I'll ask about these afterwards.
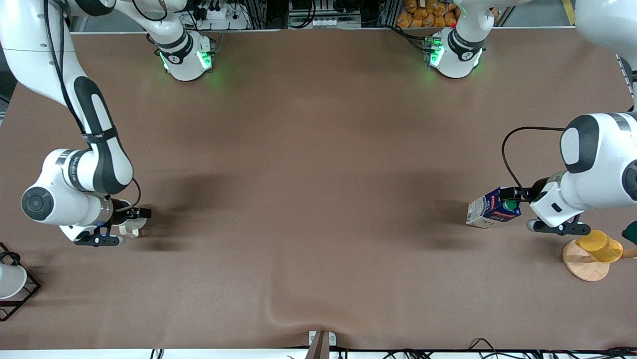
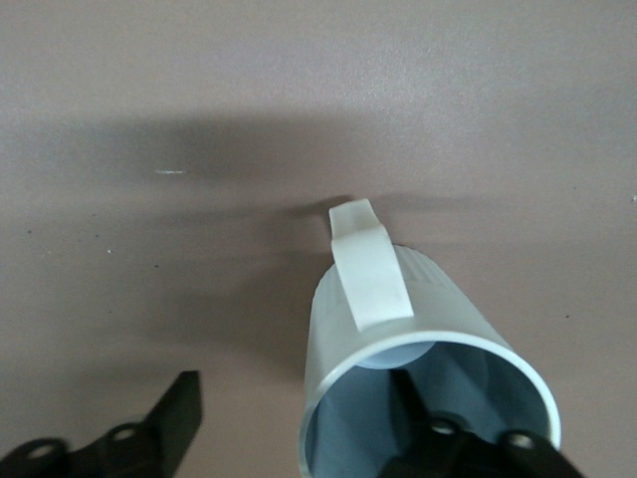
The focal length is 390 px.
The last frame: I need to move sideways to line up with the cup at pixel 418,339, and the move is 4 centimetres right.
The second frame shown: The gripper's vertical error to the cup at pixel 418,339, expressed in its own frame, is 3 centimetres up.
